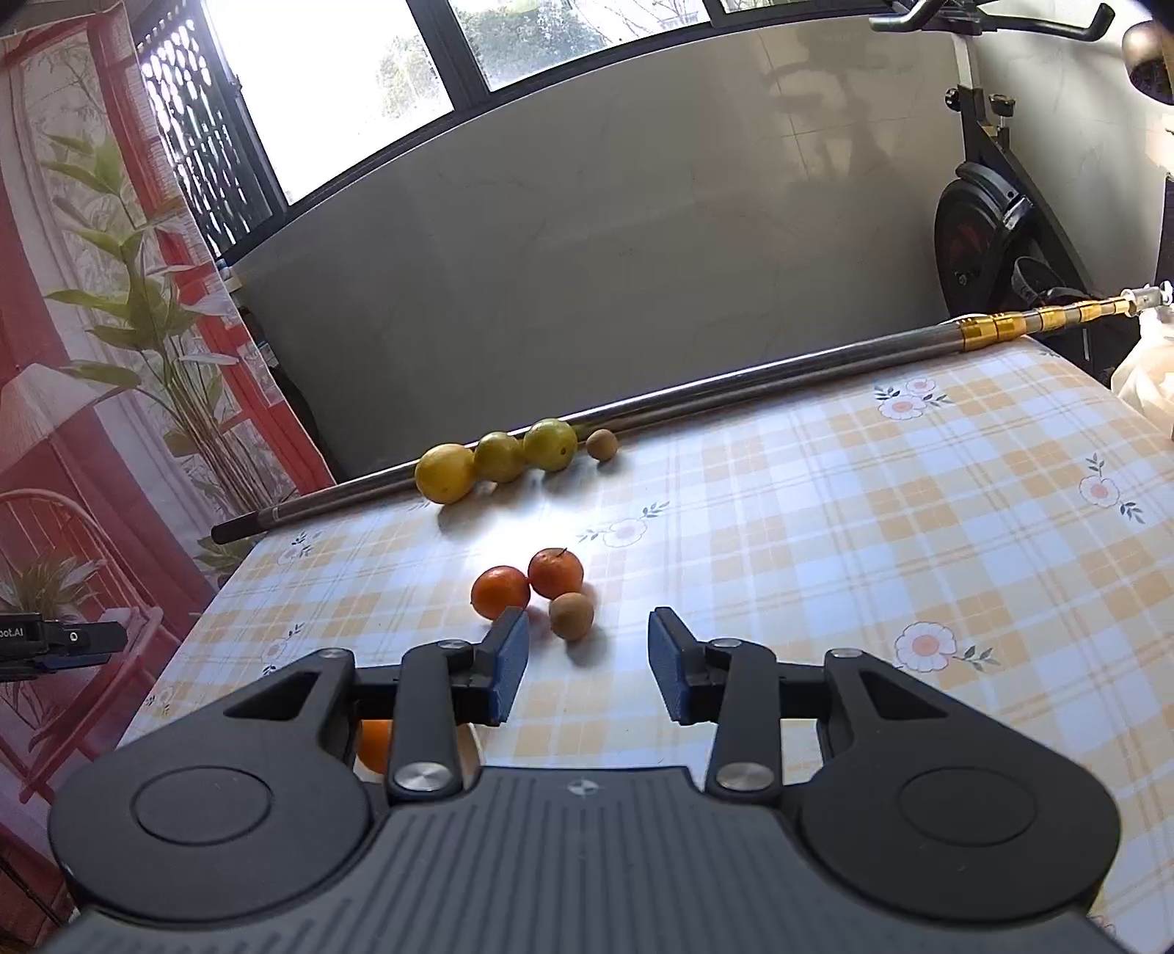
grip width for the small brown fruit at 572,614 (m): 0.026
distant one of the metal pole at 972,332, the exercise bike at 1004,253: exercise bike
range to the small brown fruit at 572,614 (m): 0.305
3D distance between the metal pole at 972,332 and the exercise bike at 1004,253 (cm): 66.4
